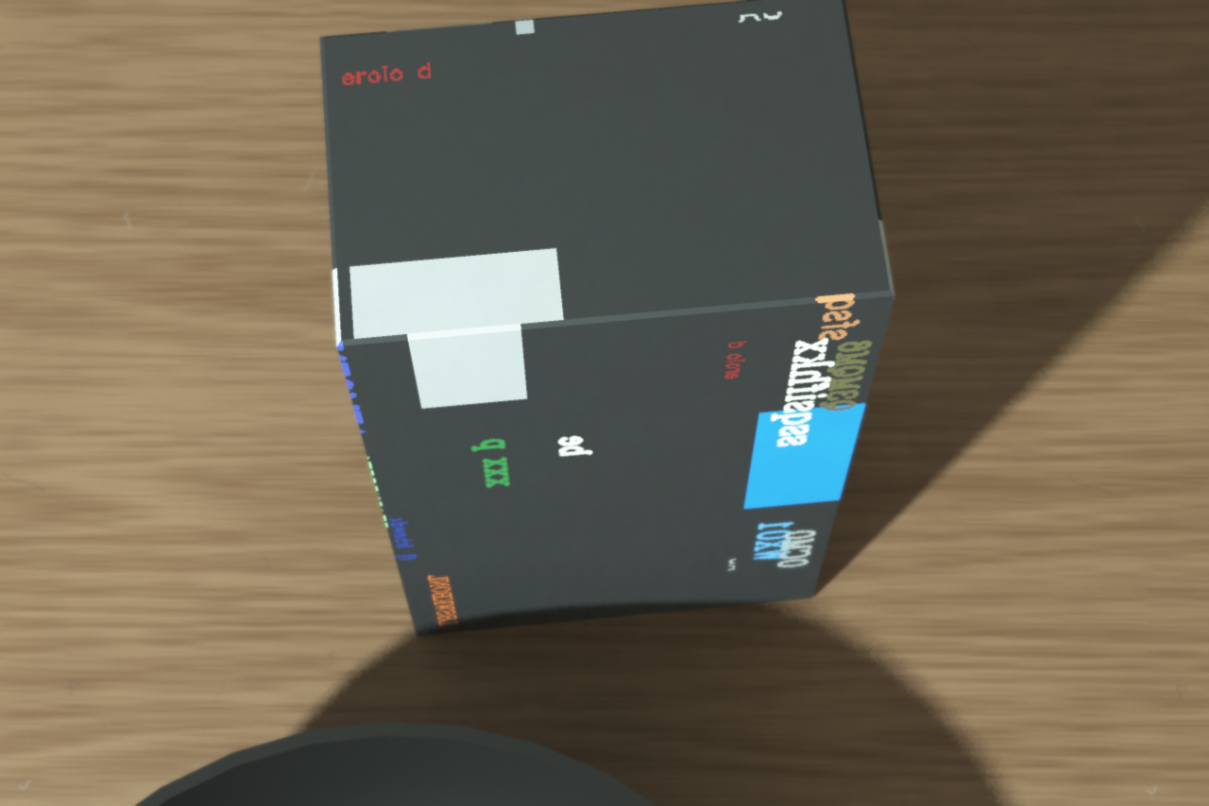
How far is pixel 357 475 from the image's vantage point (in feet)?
1.759

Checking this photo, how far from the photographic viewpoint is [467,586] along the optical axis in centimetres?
48.9

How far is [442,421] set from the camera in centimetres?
40.2

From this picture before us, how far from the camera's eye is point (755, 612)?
1.713 feet

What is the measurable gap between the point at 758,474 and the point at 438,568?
3.07 inches

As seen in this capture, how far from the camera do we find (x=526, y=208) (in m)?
0.377

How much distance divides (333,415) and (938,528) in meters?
0.150

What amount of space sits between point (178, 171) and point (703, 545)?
0.184 metres

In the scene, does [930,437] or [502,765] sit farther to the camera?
[930,437]

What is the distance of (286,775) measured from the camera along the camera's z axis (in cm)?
46.4

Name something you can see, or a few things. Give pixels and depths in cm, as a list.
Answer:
- box (605, 303): 37.0 cm

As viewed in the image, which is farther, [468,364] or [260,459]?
[260,459]

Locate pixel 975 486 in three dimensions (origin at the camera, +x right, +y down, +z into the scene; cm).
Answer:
(9.0, 2.0, 53.4)

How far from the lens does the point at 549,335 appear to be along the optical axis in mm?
372

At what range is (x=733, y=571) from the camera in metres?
0.498

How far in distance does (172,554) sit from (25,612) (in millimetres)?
37

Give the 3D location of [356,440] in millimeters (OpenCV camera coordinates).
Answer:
(-61, 9, 540)

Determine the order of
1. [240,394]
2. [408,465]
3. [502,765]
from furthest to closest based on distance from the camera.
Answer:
[240,394], [502,765], [408,465]
